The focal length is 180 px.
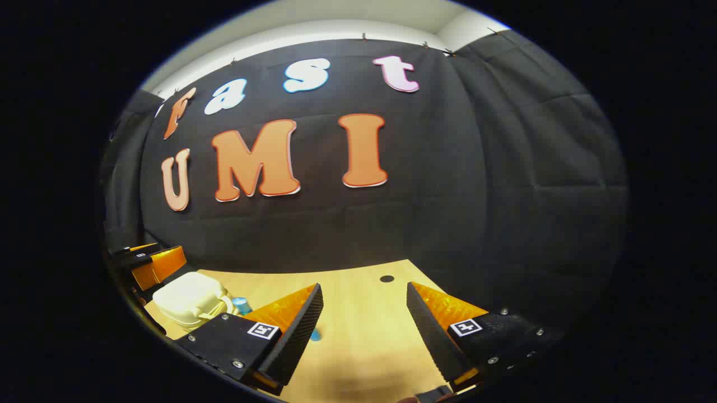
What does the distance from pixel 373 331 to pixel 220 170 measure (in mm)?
782

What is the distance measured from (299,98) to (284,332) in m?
0.731

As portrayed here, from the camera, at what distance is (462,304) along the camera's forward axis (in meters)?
0.091

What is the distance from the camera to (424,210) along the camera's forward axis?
71.1cm

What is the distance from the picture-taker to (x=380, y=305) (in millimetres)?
447

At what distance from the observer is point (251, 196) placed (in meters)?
0.583

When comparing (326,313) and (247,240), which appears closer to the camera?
(326,313)

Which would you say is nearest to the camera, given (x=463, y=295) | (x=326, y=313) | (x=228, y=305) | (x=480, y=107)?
(x=228, y=305)

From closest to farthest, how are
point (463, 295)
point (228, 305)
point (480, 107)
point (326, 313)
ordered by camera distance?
point (228, 305) → point (326, 313) → point (480, 107) → point (463, 295)

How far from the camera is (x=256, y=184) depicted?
576 millimetres

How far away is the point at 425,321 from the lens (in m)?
0.088

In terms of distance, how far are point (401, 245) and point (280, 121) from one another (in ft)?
2.419

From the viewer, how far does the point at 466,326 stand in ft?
0.198

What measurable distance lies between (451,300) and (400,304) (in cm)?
42.0

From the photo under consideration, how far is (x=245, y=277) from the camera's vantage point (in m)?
0.635

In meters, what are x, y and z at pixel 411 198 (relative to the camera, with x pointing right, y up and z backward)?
(0.208, 0.034, -0.693)

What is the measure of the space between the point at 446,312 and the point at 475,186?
0.681 m

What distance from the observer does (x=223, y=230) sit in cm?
59.2

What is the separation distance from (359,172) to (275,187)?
309 mm

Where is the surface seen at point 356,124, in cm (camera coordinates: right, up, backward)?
(-1.1, 33.7, -59.3)

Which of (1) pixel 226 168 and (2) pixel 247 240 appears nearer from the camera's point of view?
(1) pixel 226 168

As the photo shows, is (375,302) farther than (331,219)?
No

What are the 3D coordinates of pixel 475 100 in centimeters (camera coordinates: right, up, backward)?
(50.2, 51.9, -52.4)
